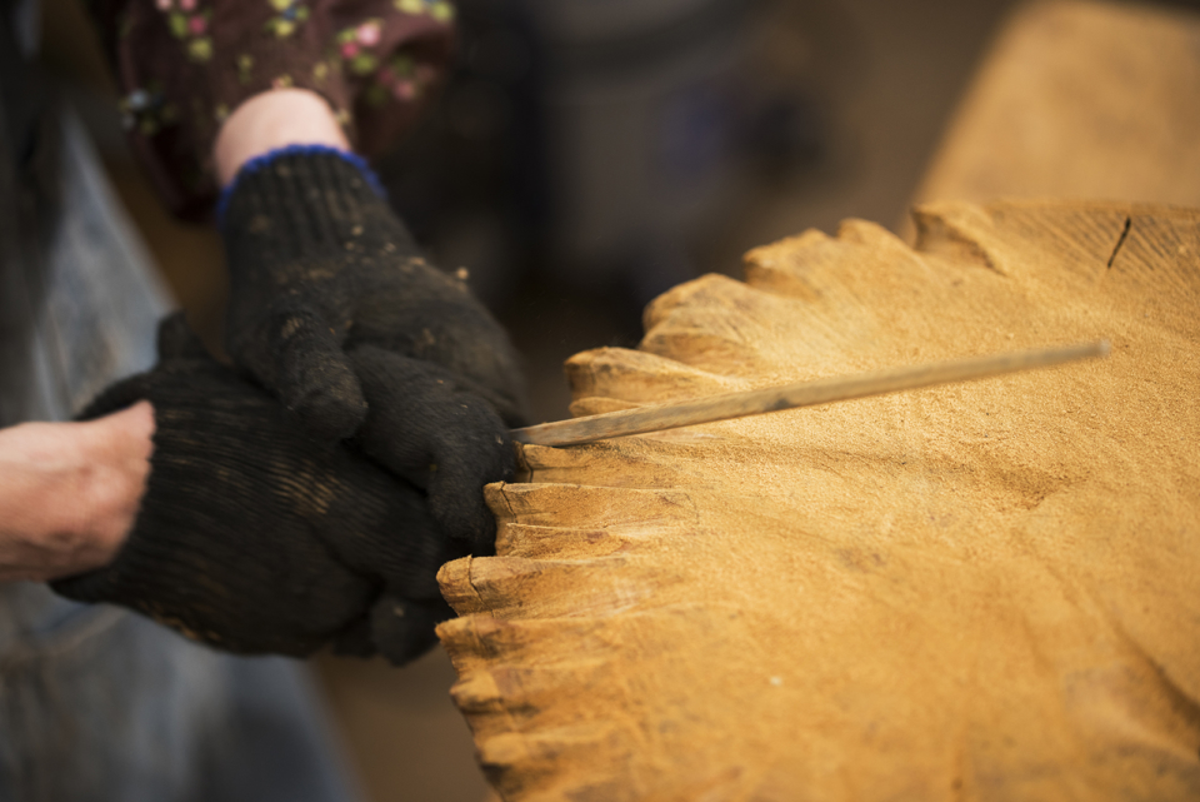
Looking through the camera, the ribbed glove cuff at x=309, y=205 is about 45.0 cm away.
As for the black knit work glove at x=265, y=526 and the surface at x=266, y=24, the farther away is the surface at x=266, y=24.
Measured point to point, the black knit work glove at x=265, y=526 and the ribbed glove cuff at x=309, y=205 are 14.7 cm apart.
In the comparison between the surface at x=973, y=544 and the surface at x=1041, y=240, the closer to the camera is the surface at x=973, y=544.
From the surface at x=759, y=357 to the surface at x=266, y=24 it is 30.2 cm.
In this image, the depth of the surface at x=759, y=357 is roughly 38.1 cm.
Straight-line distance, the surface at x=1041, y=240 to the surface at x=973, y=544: 14.8 cm.
